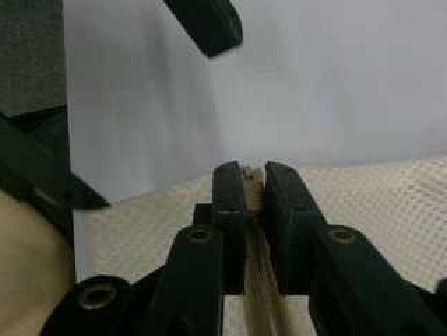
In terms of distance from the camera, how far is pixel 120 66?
180 millimetres

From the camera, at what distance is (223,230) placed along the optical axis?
74 mm

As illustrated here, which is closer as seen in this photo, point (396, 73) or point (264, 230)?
point (264, 230)

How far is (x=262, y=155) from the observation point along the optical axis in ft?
0.54

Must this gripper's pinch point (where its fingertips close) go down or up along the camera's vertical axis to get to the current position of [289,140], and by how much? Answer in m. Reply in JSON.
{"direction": "up", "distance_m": 0.021}

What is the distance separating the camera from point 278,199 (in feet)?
0.26

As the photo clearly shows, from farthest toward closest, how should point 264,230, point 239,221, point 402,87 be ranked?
point 402,87 → point 264,230 → point 239,221

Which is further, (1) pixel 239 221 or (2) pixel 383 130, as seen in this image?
(2) pixel 383 130

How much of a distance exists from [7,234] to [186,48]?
17.4 cm

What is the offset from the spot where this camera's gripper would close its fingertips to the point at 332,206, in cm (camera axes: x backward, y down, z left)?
(-4.4, 1.3, -4.7)

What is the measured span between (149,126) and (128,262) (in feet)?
0.24

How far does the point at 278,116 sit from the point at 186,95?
0.05 m

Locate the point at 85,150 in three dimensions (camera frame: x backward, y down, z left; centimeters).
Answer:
(-16.6, -1.0, 7.5)

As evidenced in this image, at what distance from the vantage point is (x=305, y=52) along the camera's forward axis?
0.18m

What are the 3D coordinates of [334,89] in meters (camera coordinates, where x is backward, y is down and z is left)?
(-0.176, -0.045, -0.065)

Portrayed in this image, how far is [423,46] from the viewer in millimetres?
185

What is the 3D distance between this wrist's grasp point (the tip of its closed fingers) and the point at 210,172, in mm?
53

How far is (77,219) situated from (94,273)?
0.03 metres

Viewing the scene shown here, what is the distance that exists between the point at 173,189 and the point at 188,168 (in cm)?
1.4

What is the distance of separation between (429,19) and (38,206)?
0.988 ft

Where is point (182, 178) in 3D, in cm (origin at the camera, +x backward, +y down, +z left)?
(-16.2, 0.6, 2.2)

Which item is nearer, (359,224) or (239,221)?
(239,221)

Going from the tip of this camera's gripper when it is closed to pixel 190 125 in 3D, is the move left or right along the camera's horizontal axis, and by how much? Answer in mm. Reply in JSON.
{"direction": "left", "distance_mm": 28}

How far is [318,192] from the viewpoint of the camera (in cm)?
15.8

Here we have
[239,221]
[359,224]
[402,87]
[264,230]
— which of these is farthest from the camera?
[402,87]

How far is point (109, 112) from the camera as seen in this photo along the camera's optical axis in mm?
172

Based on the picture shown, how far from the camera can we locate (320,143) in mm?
168
